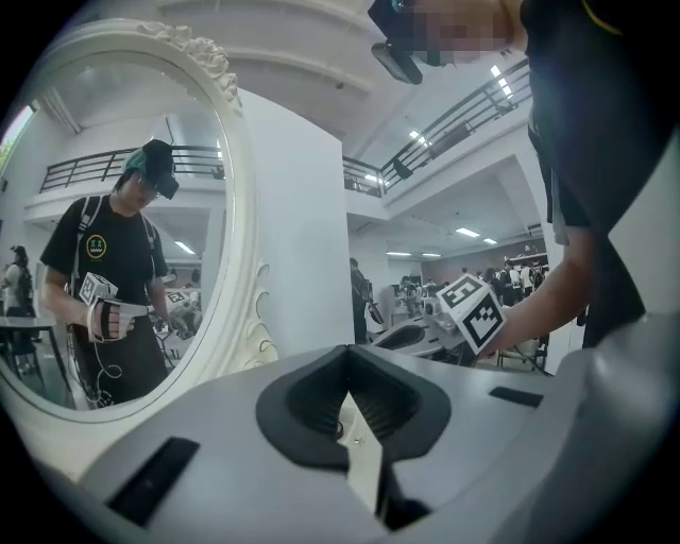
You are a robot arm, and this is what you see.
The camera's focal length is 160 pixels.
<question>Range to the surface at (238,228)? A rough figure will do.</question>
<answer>12 inches</answer>
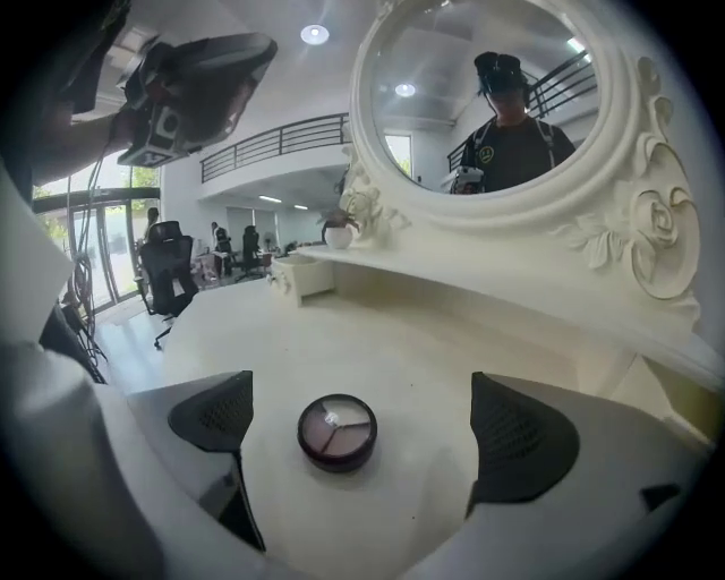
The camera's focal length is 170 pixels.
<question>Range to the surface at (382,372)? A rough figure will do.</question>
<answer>6 inches</answer>
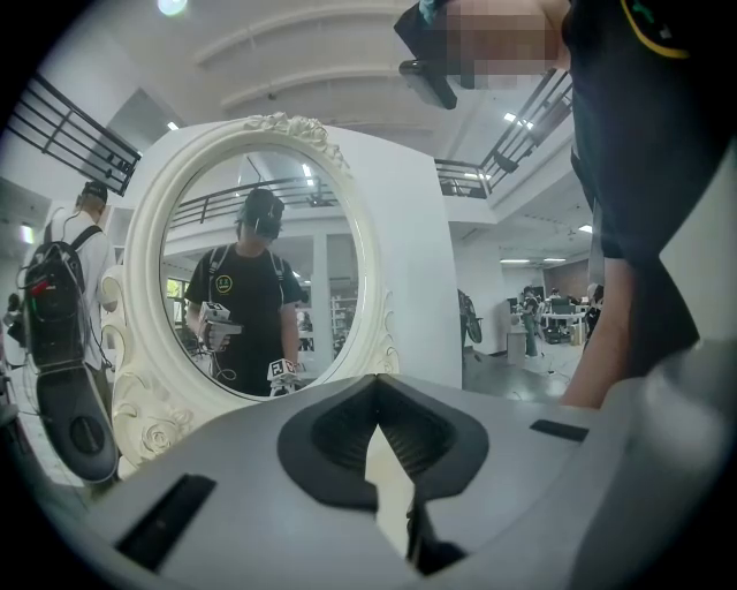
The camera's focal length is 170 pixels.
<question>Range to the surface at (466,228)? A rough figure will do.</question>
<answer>116 inches</answer>
